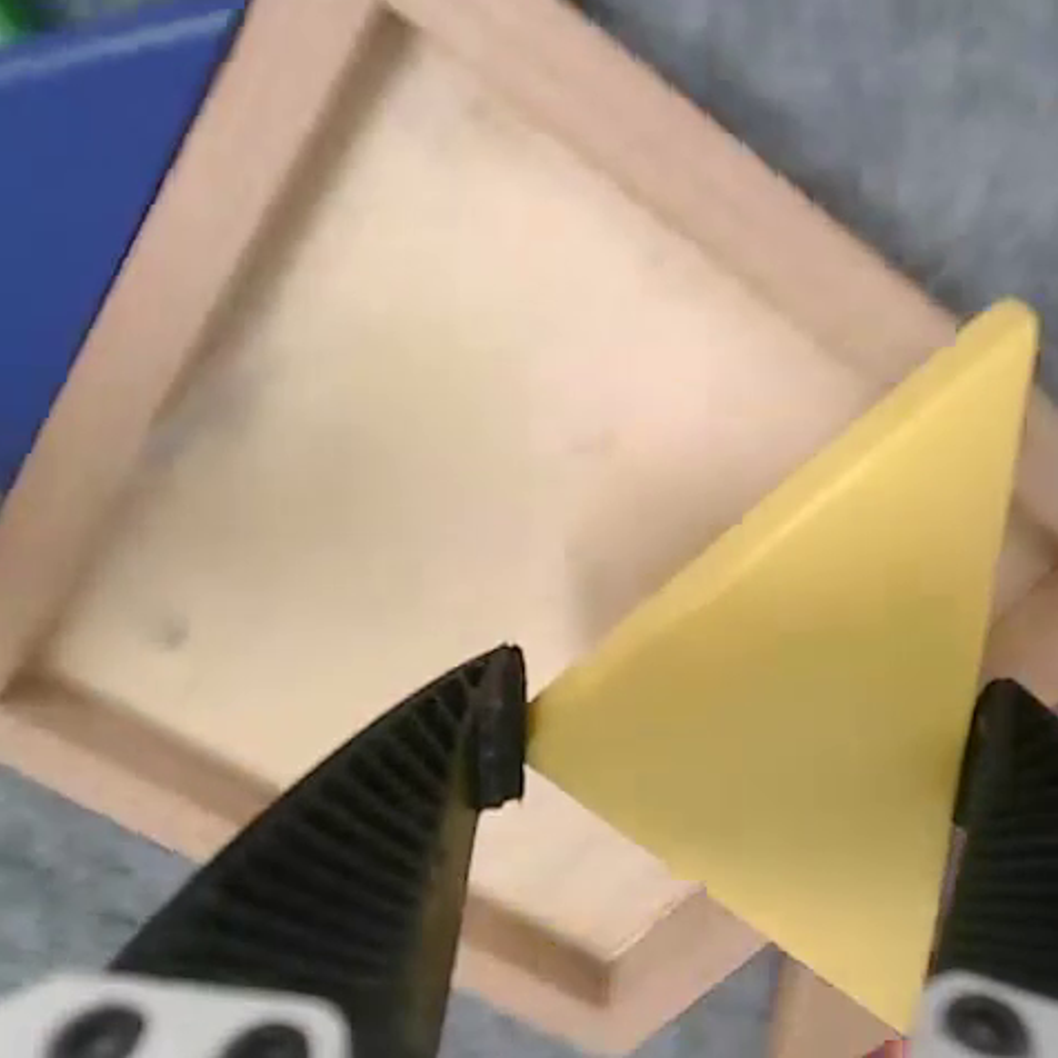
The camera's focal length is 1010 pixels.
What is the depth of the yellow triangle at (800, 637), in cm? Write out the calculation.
Real size ≈ 3.8 cm
Edge pixels: (638, 608), (979, 670)
Apparent size = √((979 - 638)² + (670 - 608)²) = 347 px
Distance = focal length · real size / apparent size = 1010 · 3.8 / 347 = 11.1 cm
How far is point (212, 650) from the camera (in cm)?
14.9
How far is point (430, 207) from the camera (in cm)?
12.6
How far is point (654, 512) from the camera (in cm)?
13.9
